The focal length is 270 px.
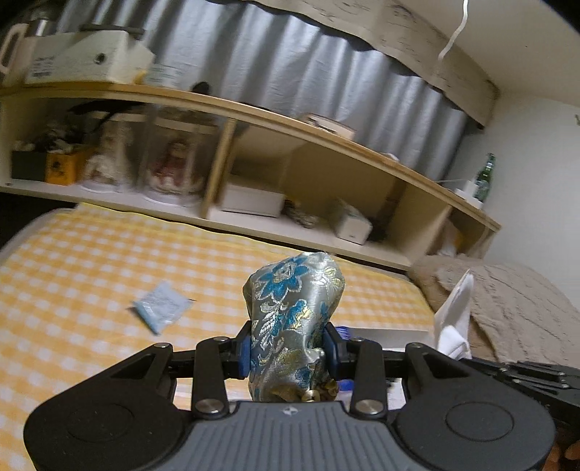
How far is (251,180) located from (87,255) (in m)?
0.506

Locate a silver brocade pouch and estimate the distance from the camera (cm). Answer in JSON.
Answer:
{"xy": [295, 308], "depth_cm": 11.5}

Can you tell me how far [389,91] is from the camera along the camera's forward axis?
2.709ft

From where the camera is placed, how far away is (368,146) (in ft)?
3.112

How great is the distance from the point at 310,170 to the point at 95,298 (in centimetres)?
74.1

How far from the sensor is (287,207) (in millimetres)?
844

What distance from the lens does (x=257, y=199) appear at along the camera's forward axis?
734 millimetres

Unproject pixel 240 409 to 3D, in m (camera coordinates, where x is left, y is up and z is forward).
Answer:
(0.012, -0.037, 0.060)

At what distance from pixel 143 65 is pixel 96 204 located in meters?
0.409

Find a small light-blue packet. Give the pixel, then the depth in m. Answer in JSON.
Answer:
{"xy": [161, 306], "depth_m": 0.391}

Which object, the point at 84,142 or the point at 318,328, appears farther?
the point at 84,142

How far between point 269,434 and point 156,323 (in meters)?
0.369

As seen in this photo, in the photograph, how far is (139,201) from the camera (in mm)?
600

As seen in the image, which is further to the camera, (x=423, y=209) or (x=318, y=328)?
(x=423, y=209)

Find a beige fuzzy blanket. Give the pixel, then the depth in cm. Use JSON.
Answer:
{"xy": [515, 308], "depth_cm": 50.2}

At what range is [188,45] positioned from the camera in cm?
61.1

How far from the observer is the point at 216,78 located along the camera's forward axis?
71.1 cm

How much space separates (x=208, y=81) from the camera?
0.711 m

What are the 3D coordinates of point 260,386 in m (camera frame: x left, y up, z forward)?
(0.012, -0.050, 0.102)
